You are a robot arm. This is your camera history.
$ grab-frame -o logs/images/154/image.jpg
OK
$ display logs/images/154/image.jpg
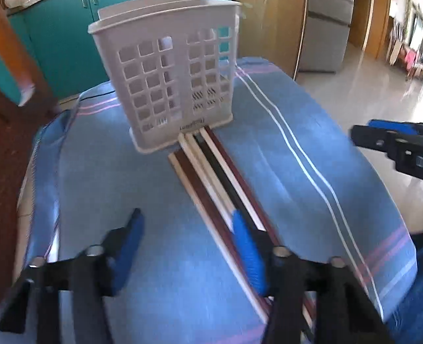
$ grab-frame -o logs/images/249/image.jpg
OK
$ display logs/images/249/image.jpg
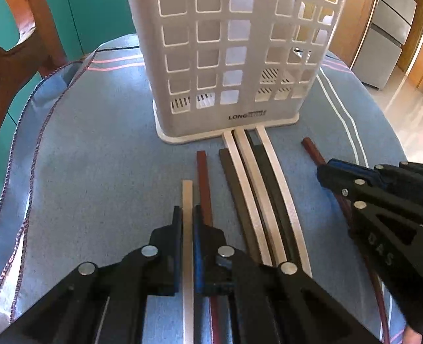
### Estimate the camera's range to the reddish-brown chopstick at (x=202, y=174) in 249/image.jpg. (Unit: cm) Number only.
13.8

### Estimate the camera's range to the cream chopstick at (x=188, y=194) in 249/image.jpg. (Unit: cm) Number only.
13.2

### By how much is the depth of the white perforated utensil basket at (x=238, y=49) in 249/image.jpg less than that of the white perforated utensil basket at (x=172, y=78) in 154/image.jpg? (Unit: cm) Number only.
5.9

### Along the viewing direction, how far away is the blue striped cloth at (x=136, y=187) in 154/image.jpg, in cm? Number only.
18.5

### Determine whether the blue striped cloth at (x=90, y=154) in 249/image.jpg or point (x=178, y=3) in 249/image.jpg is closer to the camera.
point (x=178, y=3) in 249/image.jpg

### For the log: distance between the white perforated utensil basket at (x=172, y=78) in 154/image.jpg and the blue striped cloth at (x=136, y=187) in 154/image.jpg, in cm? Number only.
10.6

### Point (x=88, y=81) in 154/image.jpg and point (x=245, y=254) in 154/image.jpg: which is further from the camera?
point (x=88, y=81) in 154/image.jpg

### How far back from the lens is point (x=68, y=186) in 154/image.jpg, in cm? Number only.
17.2

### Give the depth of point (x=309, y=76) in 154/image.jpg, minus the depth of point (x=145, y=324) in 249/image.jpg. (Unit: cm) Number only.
121.8

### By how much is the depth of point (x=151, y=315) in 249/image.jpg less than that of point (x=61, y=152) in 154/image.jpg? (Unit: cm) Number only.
10.0

